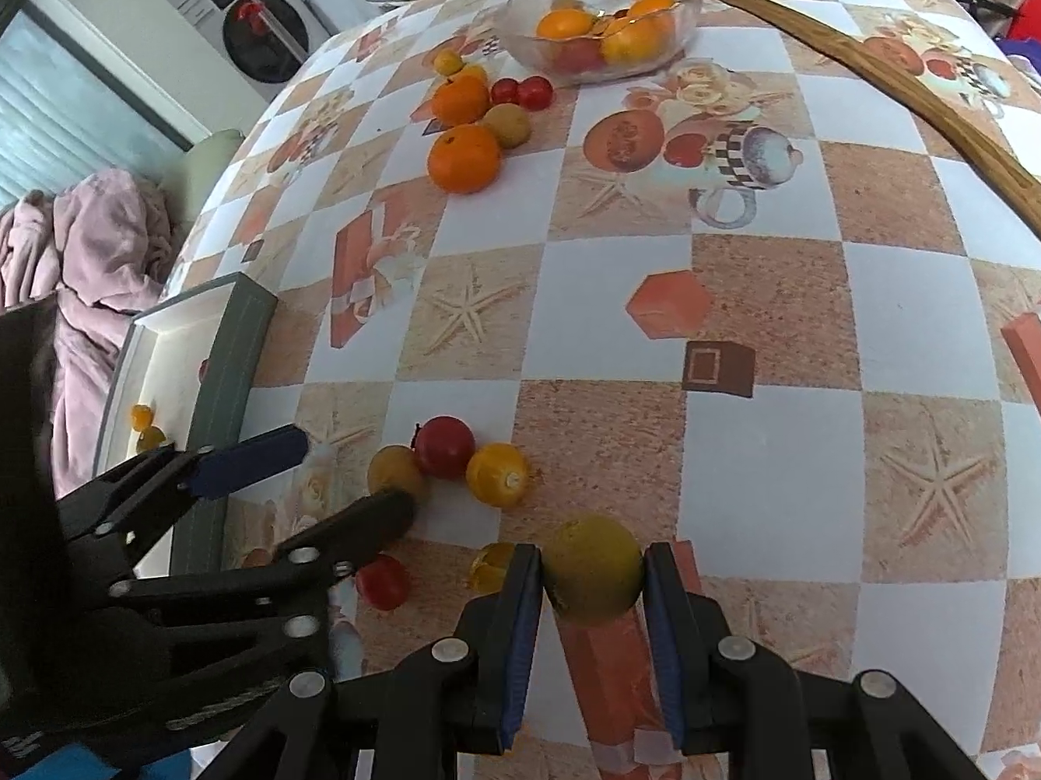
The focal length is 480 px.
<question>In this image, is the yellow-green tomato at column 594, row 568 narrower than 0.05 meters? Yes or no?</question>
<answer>yes</answer>
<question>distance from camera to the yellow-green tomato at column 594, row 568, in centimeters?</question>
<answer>10.4 centimeters</answer>
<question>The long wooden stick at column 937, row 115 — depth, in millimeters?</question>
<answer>156 millimeters</answer>
